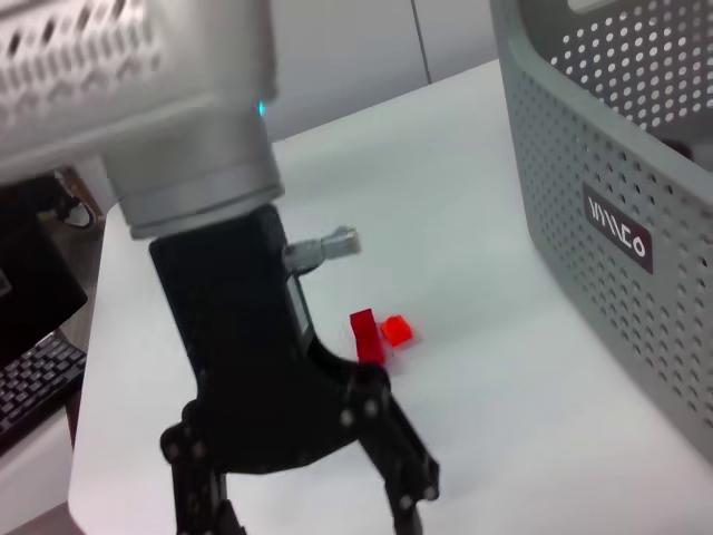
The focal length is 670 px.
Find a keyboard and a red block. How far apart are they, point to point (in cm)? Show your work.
Keyboard: pixel (40, 379), depth ≈ 82.7 cm
Red block: pixel (397, 331), depth ≈ 42.4 cm
Offset across the image ≈ 42.3 cm
Depth offset = 82.7 - 42.4 = 40.3 cm
Total distance = √(offset across the image² + depth offset²) = √(42.3² + 40.3²) = 58.4 cm
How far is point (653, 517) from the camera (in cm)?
29.9
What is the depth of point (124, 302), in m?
0.56
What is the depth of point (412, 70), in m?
0.74
